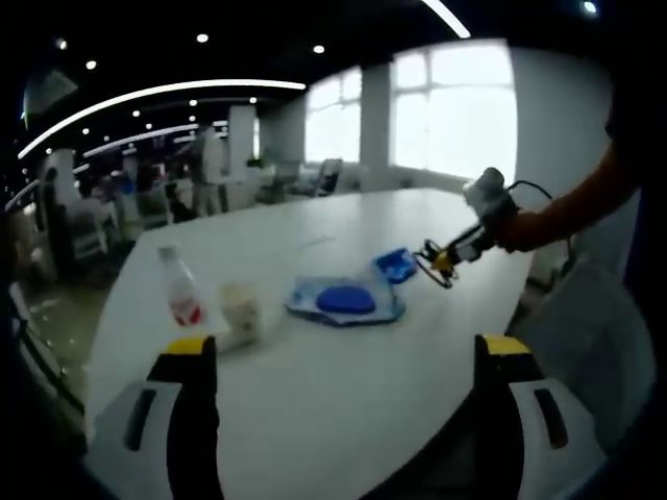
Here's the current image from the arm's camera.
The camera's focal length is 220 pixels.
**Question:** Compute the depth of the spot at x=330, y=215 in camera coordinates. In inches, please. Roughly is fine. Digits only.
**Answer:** 39

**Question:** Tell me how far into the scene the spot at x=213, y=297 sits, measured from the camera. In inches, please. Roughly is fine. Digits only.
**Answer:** 16

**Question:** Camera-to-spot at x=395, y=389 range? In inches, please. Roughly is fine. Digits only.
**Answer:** 9

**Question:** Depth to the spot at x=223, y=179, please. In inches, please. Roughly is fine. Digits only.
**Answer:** 110

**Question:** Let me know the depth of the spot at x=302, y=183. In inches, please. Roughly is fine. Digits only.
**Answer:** 114

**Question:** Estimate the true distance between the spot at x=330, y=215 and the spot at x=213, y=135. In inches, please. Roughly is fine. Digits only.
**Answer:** 87

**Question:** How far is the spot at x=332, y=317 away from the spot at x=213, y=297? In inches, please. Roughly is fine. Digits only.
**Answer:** 10

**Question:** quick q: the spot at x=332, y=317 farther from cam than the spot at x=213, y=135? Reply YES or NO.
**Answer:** NO.

